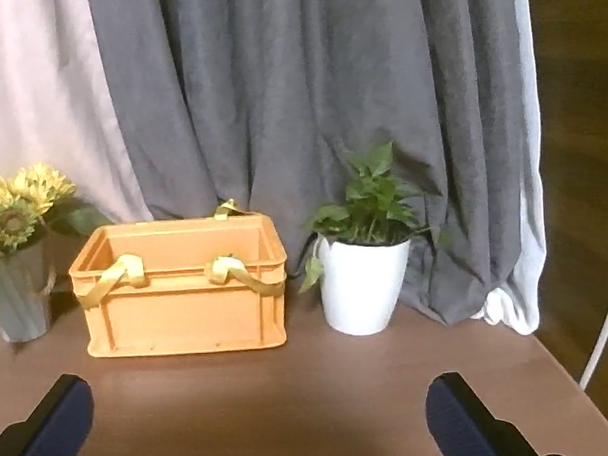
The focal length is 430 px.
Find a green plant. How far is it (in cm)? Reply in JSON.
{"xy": [373, 216], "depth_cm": 57.3}
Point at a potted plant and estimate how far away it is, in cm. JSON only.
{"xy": [361, 247], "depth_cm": 55.3}
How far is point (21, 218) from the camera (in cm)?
50.8
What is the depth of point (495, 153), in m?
0.53
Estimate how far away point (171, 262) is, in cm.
70.8
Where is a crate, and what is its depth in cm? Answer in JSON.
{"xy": [196, 285], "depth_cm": 54.2}
